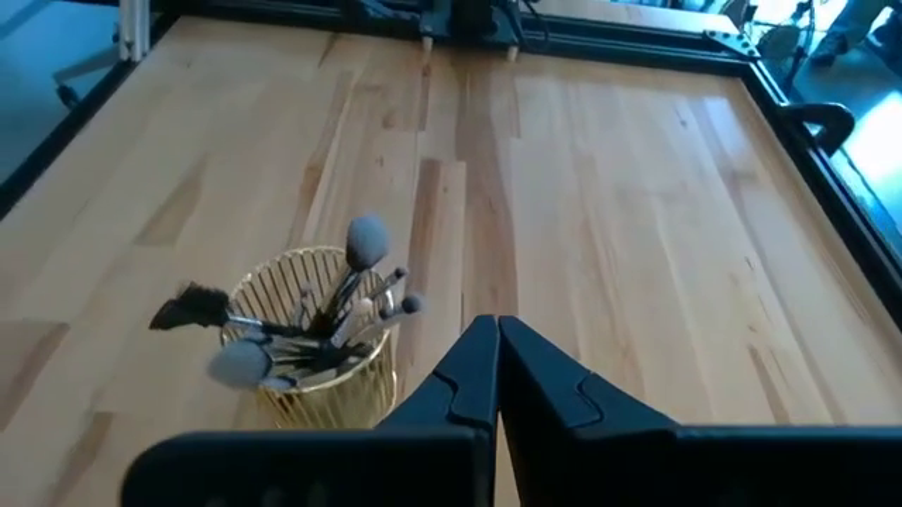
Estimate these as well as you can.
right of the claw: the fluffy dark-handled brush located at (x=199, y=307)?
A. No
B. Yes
A
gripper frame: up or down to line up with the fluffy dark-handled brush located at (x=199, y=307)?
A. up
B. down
B
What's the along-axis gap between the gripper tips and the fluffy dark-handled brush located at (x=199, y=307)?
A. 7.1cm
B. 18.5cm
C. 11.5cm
A
